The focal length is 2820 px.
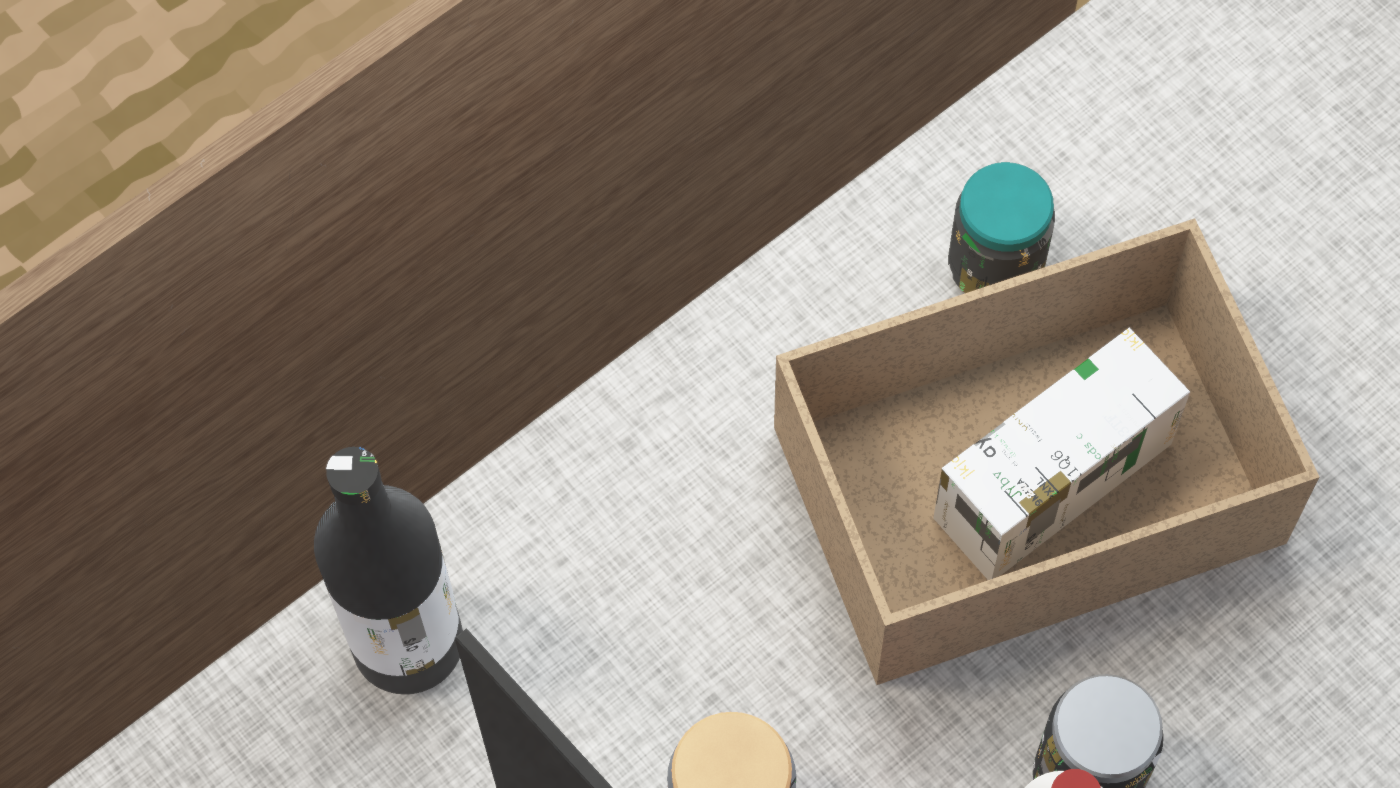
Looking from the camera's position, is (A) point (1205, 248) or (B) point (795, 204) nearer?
(A) point (1205, 248)

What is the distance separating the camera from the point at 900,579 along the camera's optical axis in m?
1.919

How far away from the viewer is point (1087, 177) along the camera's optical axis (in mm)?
2047

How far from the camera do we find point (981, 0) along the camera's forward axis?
253.6 cm

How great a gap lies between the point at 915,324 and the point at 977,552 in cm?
16.1

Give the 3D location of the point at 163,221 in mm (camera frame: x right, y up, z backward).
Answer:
(-352, 113, -1851)

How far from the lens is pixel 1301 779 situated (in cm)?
186.2

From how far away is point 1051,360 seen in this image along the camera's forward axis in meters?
1.985

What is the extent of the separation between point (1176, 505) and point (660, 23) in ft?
1.772

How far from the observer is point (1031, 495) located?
1.845m

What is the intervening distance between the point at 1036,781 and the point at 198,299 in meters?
0.677

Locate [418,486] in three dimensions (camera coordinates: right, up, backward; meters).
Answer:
(-0.248, -0.081, -2.484)

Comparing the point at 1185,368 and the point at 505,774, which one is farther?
the point at 1185,368

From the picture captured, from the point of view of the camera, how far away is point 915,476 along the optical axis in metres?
1.950

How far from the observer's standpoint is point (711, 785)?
1744 millimetres

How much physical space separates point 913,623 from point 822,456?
12.4 centimetres

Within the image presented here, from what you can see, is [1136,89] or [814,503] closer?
[814,503]
